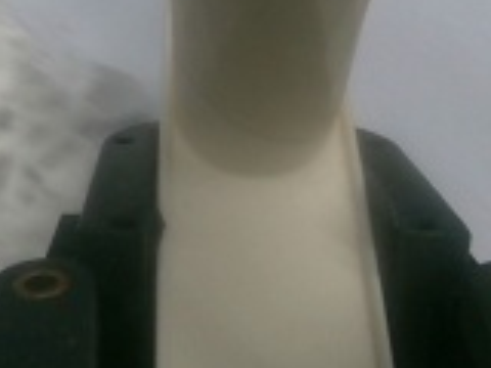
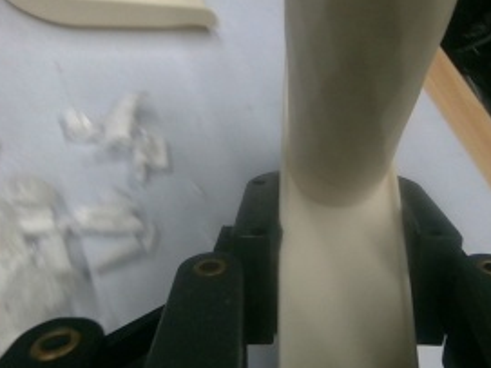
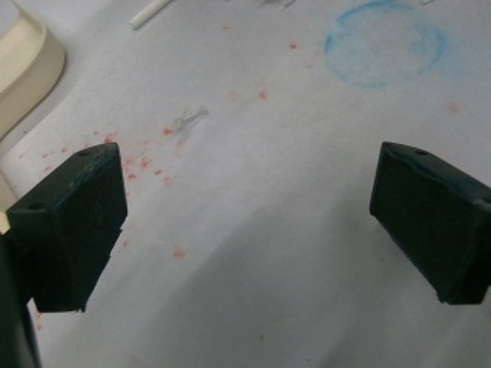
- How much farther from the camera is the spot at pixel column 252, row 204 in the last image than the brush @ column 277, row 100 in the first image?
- 1.1 inches.
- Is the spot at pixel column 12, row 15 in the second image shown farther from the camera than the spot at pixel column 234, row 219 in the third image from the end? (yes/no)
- Yes.
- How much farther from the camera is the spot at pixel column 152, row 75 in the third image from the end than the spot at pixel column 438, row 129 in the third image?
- 3.0 inches.
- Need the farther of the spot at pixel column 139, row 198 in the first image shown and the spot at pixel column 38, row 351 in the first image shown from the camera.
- The spot at pixel column 139, row 198 in the first image shown.
